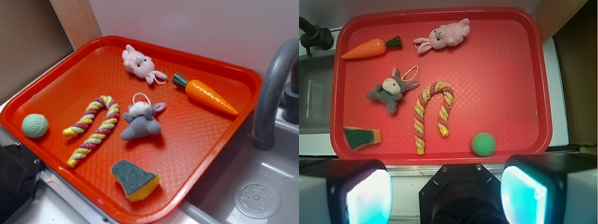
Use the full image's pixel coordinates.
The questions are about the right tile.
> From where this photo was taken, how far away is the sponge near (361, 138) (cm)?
26.3 cm.
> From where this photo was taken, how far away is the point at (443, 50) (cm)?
30.1 cm.
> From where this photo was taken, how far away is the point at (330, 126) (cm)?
30.3 cm.
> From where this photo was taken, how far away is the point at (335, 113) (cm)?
28.6 cm.
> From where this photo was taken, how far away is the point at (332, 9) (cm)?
28.1 cm.
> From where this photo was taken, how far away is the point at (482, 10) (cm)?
29.6 cm.
